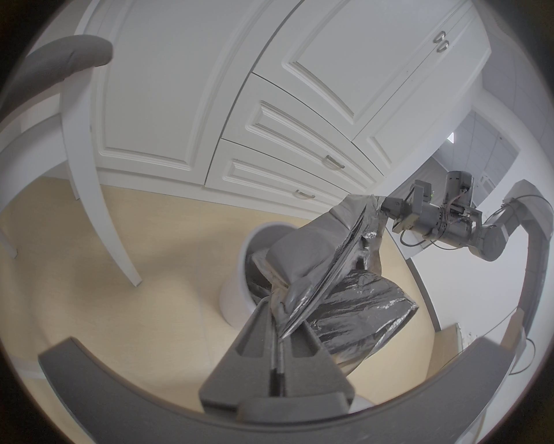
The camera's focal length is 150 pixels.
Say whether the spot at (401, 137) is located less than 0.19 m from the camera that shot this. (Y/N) N
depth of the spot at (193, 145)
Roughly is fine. 0.35 m
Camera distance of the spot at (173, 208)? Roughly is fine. 0.45 m
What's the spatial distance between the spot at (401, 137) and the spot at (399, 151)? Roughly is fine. 0.09 m
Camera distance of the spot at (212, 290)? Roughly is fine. 0.37 m
